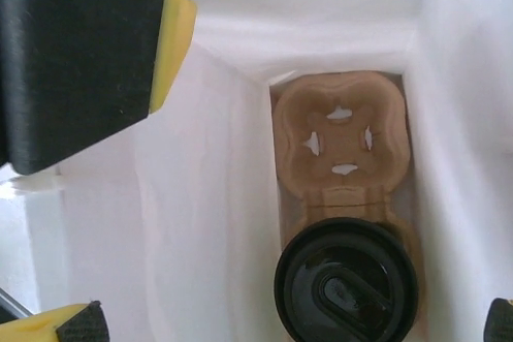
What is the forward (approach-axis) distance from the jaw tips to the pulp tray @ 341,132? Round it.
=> 27 cm
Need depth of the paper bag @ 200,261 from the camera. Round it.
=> 21 cm
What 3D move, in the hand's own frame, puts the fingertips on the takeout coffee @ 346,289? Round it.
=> right: 3 cm, then down: 10 cm, then forward: 12 cm
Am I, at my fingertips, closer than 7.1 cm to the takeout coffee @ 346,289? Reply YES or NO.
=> NO
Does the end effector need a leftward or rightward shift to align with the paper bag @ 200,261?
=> left
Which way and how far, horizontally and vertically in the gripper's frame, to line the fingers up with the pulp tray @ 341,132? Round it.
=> right: 4 cm, then down: 6 cm
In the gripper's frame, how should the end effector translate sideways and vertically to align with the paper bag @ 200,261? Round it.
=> left: 5 cm, then down: 6 cm
